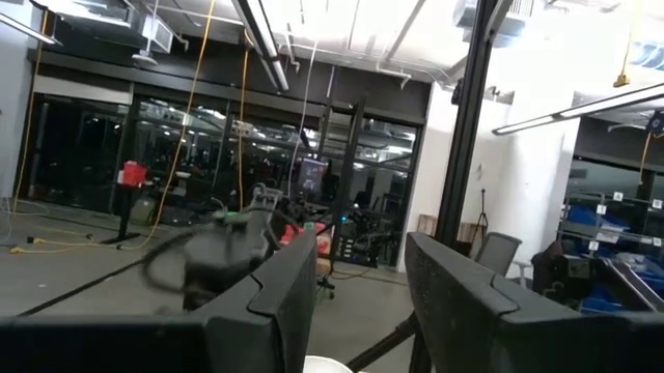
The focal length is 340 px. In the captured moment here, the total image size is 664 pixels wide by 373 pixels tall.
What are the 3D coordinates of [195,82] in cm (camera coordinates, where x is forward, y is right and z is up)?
(483.0, -200.1, 155.2)

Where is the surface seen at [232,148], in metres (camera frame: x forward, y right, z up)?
(4.859, -1.464, 0.594)

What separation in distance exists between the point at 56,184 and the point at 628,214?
7.902 metres

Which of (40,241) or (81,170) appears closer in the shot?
(40,241)

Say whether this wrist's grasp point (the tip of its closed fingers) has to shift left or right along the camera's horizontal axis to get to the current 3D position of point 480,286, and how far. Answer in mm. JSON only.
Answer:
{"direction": "right", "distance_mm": 20}

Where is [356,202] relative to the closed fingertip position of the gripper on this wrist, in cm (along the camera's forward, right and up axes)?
(502.3, 32.8, -17.6)

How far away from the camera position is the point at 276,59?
10.514 feet

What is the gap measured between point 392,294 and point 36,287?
3527mm

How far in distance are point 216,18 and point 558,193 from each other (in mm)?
4955

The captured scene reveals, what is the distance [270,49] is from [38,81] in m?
4.123

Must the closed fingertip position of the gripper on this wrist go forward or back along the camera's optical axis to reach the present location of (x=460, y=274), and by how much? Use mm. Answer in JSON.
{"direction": "back", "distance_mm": 36}

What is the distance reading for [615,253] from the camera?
418.8cm

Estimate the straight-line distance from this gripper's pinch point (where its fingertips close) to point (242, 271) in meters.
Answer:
0.237

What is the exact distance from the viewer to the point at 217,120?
4863mm

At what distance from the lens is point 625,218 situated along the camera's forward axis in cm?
436.1

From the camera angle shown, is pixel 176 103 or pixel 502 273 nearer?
pixel 502 273

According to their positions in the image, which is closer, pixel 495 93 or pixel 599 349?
pixel 599 349

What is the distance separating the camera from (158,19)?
14.089ft

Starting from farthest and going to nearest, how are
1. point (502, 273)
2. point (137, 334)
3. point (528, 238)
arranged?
point (528, 238), point (502, 273), point (137, 334)

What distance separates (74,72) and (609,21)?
20.907 ft

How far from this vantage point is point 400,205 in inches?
202.31

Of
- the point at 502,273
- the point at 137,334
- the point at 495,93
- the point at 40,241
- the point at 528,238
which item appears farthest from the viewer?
the point at 495,93

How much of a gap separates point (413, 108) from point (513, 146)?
4.842 feet

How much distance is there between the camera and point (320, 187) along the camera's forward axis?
11.299ft

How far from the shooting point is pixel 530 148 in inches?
167.92

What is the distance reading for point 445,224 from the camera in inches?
26.66

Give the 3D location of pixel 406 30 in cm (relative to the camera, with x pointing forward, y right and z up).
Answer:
(360.9, 77.7, 171.9)
